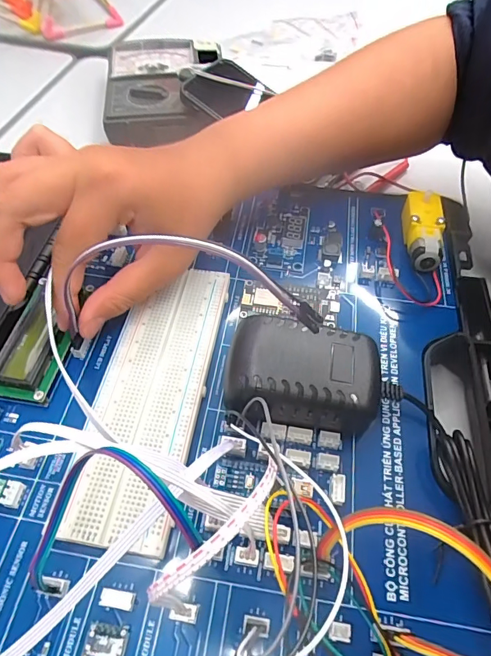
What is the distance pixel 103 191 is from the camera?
19.9 cm

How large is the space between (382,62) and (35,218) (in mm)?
228

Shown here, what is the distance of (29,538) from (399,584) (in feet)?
0.554

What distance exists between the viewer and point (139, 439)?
0.212 m

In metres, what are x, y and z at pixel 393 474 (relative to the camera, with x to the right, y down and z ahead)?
(0.076, 0.075, 0.217)

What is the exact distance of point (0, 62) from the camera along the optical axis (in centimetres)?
55.7

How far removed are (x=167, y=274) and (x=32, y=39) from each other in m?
0.492

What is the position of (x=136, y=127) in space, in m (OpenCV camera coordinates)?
(-0.103, -0.189, 0.401)

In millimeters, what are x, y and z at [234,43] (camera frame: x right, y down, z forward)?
(-14, -363, 541)

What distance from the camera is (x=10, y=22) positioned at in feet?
1.699

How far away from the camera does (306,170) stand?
28.1cm

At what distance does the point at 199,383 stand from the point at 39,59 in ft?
1.777

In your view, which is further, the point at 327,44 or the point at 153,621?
the point at 327,44

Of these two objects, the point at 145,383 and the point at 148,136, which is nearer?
the point at 145,383

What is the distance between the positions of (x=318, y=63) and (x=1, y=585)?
1.937ft

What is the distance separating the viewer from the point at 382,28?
119.0cm

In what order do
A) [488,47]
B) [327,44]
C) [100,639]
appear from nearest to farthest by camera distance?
1. [100,639]
2. [488,47]
3. [327,44]

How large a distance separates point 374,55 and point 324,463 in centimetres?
25.4

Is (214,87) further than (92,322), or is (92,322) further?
(214,87)

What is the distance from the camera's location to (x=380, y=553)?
19.7 cm

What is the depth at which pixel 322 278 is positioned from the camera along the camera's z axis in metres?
0.280

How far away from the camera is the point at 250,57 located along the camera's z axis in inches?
20.98

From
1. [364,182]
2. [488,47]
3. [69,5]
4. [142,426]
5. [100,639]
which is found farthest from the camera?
[69,5]
